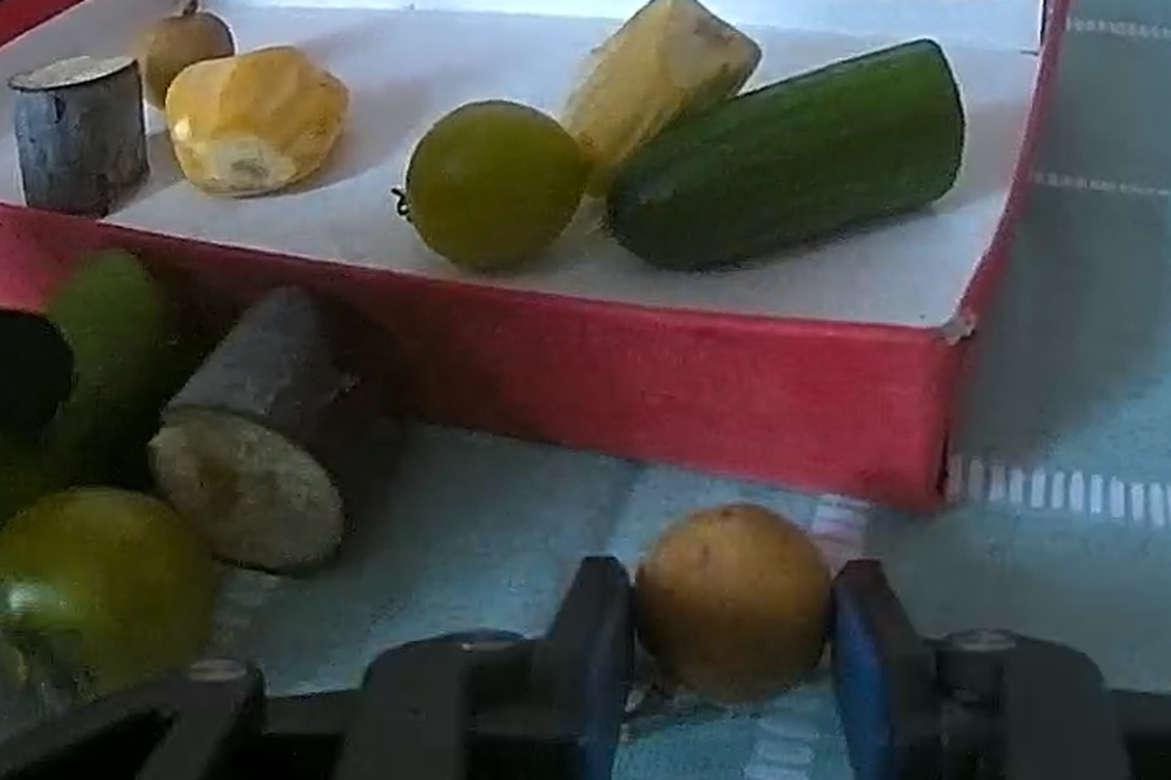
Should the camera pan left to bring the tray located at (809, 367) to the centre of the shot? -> No.
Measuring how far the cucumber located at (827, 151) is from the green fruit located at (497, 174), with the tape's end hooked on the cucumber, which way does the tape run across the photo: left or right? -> Left.
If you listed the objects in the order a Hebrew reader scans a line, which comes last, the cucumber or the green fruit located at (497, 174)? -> The green fruit.
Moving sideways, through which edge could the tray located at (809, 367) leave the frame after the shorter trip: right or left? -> Right.
